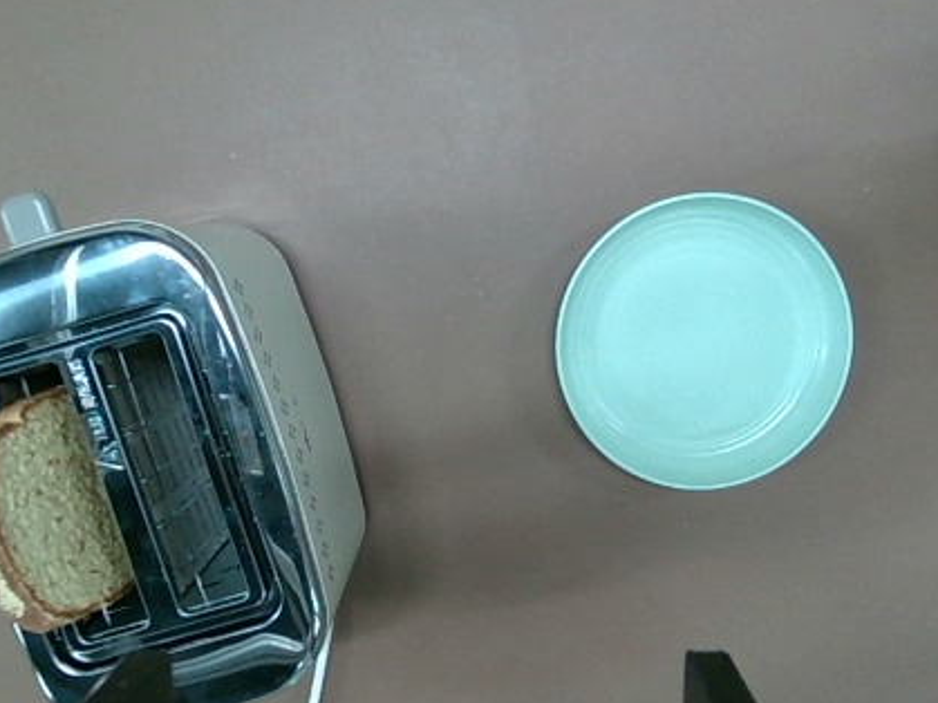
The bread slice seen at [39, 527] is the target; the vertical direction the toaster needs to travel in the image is down.
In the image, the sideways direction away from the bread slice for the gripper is right.
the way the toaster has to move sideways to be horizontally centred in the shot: right.
